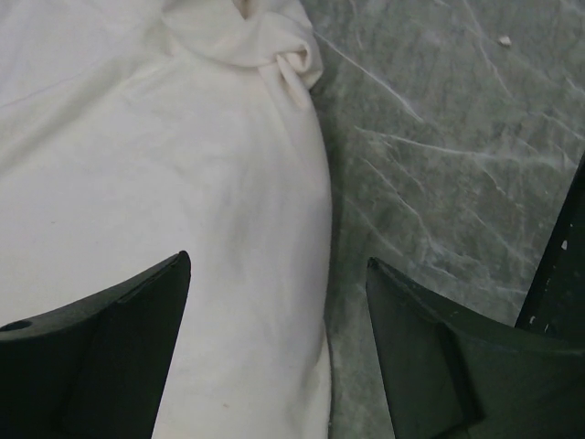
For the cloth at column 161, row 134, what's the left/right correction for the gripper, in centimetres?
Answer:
Left: 10.5 centimetres
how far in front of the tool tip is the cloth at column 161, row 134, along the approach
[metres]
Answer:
Roughly 0.164 metres
